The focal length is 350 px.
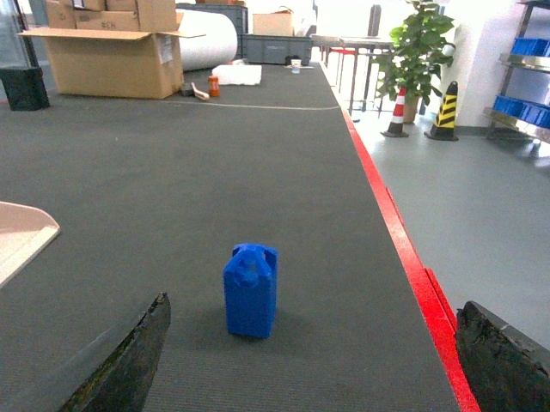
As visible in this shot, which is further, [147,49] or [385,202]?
[147,49]

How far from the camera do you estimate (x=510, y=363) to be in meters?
0.076

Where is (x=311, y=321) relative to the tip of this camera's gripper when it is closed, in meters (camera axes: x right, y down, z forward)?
(0.024, 0.097, 0.276)

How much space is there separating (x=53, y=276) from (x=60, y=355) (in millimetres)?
142

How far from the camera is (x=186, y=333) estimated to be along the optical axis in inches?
14.00

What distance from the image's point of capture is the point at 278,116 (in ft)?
4.077

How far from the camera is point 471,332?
3.53 inches

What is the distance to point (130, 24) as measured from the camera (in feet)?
4.413

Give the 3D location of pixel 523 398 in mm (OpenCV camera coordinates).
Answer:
(52, 40, 73)

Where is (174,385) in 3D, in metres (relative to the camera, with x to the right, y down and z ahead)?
(-0.095, 0.155, 0.305)

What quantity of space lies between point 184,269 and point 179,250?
0.052 m

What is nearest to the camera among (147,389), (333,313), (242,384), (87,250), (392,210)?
(147,389)

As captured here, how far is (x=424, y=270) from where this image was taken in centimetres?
46.4

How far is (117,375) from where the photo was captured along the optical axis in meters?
0.074

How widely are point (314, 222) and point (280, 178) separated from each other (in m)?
0.199

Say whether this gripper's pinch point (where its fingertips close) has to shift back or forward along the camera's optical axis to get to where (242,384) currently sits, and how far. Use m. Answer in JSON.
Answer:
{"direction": "forward", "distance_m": 0.206}

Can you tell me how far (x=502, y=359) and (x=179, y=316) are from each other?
351 millimetres

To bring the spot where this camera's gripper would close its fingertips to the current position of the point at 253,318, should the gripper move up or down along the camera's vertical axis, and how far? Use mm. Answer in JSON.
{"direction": "down", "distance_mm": 80}

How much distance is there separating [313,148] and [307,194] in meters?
0.296

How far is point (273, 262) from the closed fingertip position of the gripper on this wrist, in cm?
24.6

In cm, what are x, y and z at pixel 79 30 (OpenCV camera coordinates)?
(-79.1, -71.3, 134.1)

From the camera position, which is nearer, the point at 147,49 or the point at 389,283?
the point at 389,283

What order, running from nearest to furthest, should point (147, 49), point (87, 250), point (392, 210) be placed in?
point (87, 250) < point (392, 210) < point (147, 49)

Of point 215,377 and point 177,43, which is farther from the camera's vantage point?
point 177,43

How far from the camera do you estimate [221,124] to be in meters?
1.121

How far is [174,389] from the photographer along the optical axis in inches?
11.86

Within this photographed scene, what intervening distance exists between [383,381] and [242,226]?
0.326 m
